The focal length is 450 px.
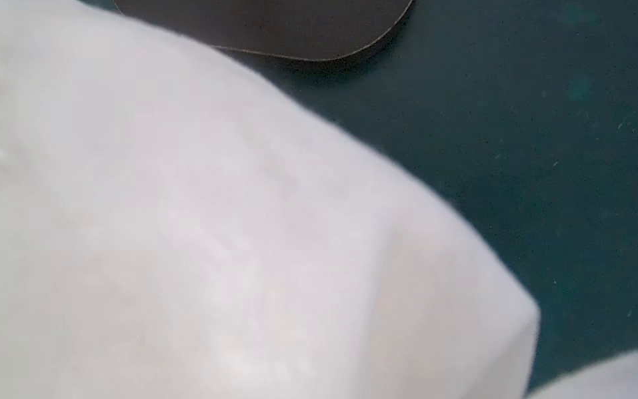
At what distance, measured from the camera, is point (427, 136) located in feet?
1.037

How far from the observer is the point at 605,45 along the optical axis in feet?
1.058

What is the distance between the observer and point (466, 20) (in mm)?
329

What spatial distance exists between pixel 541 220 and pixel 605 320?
63mm

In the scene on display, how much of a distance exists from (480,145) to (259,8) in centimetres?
16.5

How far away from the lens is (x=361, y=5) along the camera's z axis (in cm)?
31.5

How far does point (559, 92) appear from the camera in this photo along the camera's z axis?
12.52 inches

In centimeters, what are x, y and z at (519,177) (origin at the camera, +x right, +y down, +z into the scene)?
(11.7, -0.9, 30.9)

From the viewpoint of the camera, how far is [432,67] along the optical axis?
32.4 centimetres

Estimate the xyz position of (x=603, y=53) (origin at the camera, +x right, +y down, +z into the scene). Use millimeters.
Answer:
(163, -77, 322)

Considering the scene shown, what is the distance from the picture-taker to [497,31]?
327 millimetres

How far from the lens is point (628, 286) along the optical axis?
296mm

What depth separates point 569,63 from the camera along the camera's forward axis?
32.1 cm

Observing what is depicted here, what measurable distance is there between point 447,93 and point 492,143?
4.0 cm

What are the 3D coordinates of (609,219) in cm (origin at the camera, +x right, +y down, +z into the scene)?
(16.4, 1.5, 30.3)
